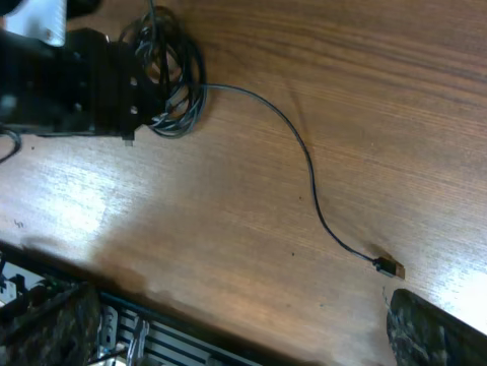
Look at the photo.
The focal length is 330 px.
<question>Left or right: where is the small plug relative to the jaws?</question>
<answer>Looks like right.</answer>
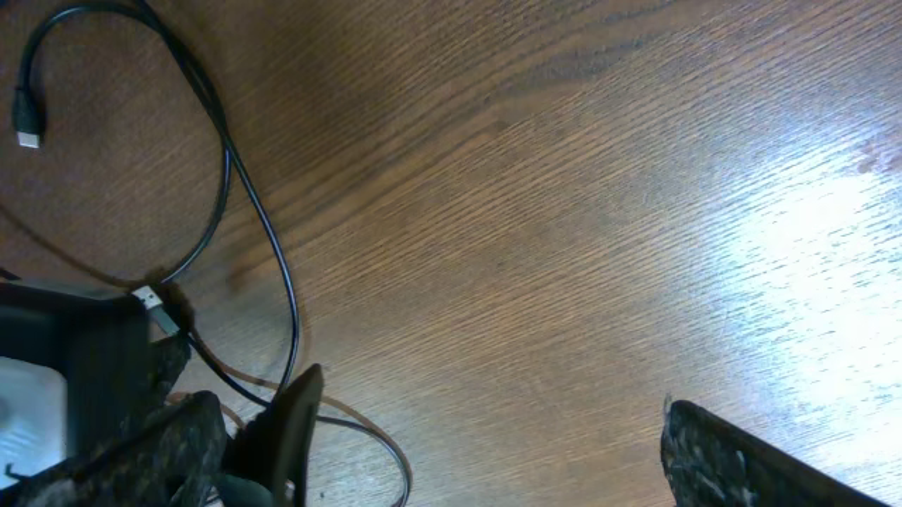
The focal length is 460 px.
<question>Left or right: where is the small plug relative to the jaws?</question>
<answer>Looks like left.</answer>
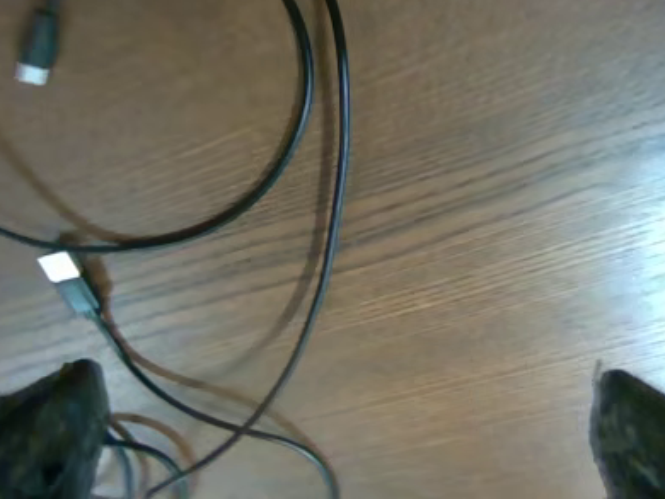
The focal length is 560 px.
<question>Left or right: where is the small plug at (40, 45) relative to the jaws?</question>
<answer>Looks like left.</answer>
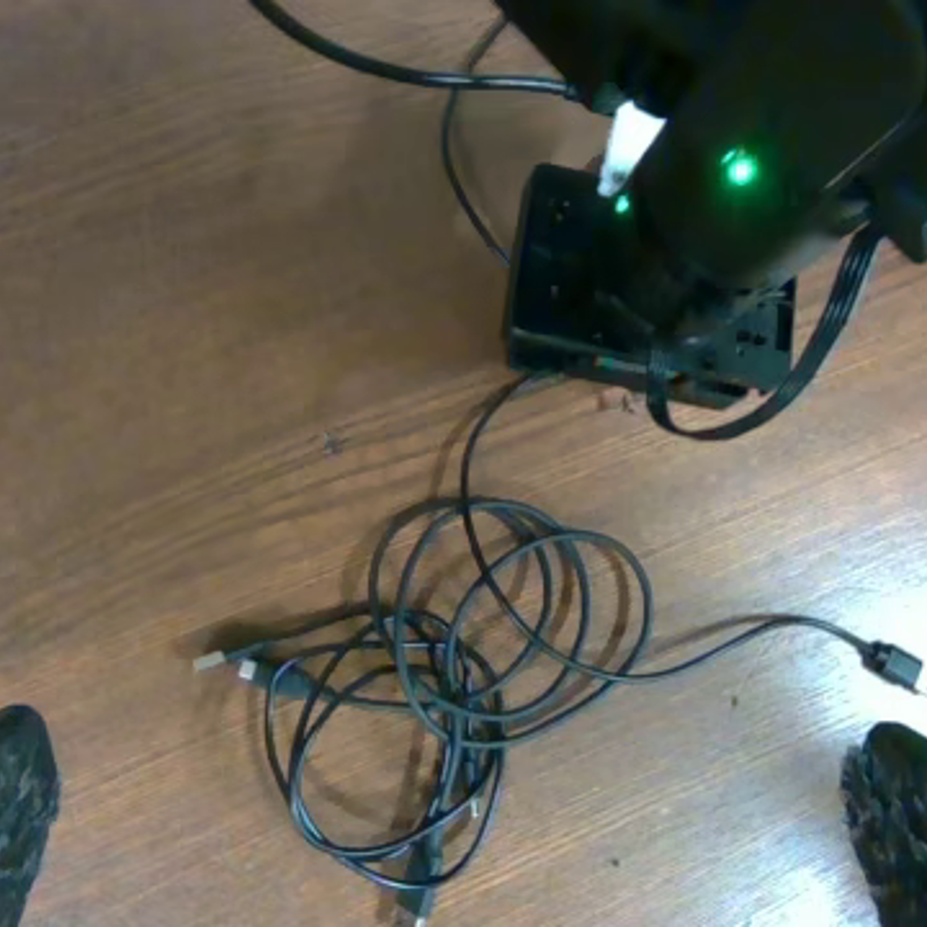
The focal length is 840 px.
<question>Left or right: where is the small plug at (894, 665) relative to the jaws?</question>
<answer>Looks like right.</answer>
